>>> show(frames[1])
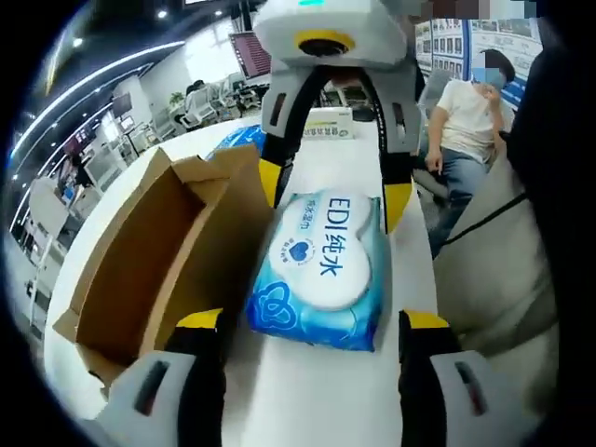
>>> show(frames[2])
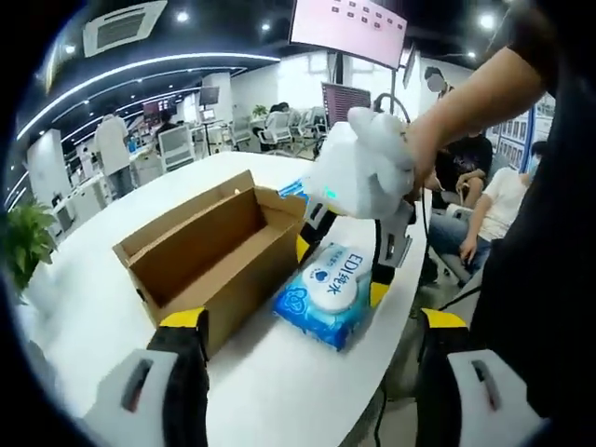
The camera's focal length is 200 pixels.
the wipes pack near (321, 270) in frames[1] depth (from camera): 5 in.
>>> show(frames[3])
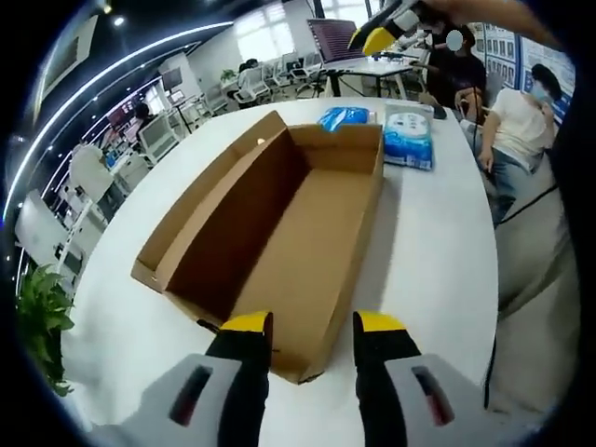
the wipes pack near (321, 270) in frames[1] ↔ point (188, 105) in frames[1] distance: 142 in.
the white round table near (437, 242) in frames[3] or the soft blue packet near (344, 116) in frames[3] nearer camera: The white round table.
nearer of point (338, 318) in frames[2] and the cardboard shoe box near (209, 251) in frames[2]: Point (338, 318) in frames[2].
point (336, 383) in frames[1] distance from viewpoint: 5 in.
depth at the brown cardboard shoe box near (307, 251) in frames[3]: 10 in.
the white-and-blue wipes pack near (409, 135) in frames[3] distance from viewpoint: 11 in.
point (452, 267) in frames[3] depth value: 7 in.
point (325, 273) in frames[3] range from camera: 9 in.
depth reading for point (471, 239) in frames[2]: 28 in.
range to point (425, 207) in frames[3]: 10 in.
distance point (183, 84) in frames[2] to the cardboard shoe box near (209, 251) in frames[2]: 271 in.
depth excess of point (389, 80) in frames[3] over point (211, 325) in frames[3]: 60 in.
